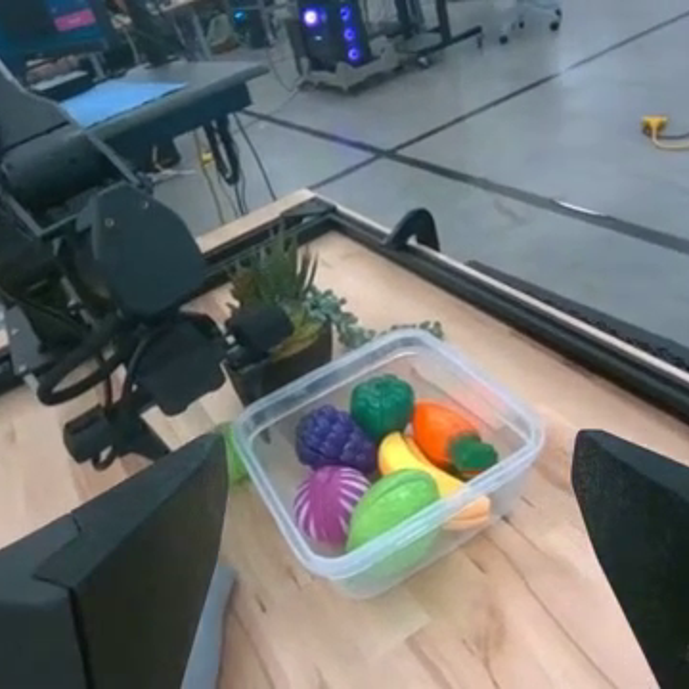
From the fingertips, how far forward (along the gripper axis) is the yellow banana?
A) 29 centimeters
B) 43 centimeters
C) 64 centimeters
A

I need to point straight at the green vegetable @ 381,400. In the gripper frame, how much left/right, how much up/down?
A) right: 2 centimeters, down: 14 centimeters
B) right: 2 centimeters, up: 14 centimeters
A

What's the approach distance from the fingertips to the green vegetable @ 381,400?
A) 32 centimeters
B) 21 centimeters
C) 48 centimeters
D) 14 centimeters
A

